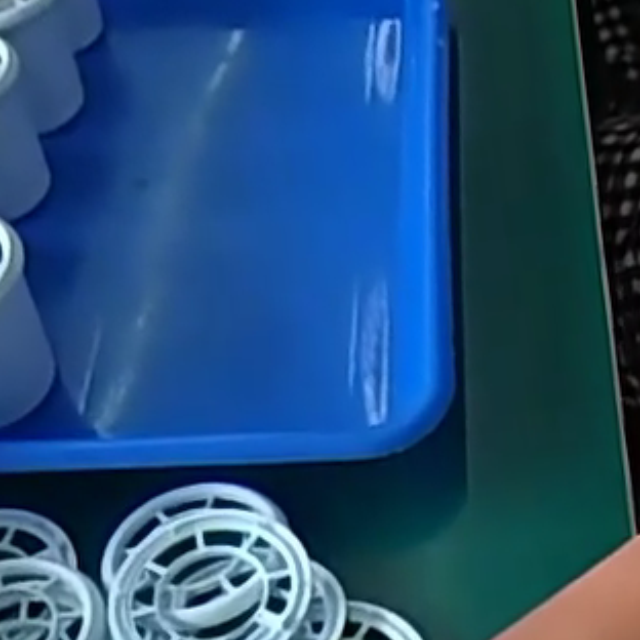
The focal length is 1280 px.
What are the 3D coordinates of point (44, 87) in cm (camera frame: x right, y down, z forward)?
(-11.0, -9.2, 54.0)

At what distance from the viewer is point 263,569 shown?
0.368m

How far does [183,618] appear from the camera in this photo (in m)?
0.361

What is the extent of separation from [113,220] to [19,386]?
0.098 meters

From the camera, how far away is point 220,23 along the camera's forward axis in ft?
2.066

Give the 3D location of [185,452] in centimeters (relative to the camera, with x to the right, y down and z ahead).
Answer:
(-4.0, 4.0, 39.0)

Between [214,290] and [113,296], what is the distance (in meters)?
0.036

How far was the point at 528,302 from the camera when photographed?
0.603 meters

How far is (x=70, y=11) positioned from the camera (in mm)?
571

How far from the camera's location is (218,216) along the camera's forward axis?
1.686ft

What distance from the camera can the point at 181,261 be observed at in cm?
49.2

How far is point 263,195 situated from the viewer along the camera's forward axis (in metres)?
0.526

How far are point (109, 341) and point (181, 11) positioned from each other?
22.8 centimetres

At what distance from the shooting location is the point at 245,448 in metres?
0.388

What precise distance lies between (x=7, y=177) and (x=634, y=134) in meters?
0.517

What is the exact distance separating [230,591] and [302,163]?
0.737ft

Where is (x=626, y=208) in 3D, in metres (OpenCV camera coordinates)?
(0.206, -0.075, 0.856)
